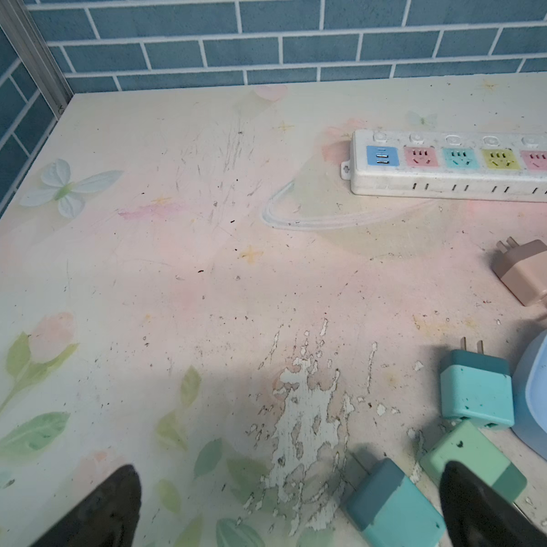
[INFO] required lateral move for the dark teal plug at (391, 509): Right.
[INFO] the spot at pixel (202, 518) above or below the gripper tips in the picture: Below.
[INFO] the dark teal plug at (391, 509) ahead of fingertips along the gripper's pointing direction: 4.4 cm.
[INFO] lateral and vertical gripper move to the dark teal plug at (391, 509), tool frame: 6.0 cm right / 9.8 cm down.
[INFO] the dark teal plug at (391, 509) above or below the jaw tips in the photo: Below.
